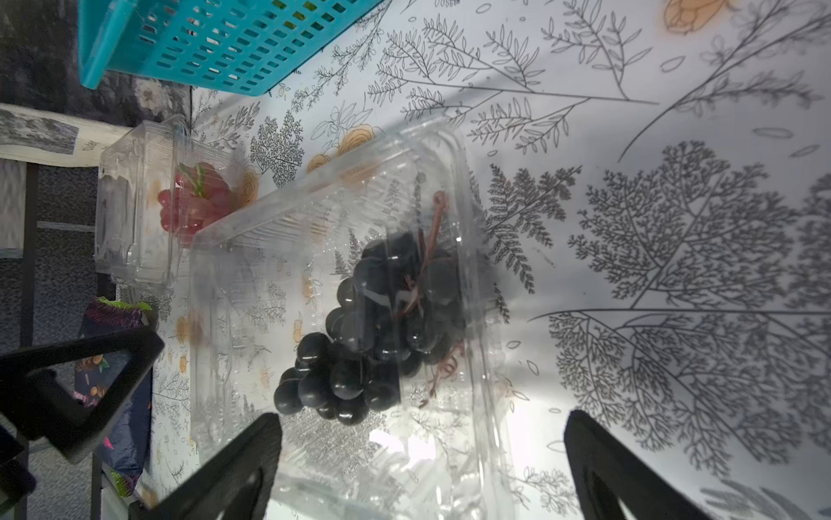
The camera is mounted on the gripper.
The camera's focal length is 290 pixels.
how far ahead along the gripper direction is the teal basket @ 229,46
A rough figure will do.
17cm
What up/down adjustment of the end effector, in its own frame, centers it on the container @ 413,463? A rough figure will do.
8cm down
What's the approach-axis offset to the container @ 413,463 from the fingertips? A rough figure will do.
4cm
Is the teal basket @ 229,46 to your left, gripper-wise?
yep
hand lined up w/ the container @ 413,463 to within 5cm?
nope
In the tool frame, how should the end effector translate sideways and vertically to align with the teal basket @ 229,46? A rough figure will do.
13cm left; 12cm up
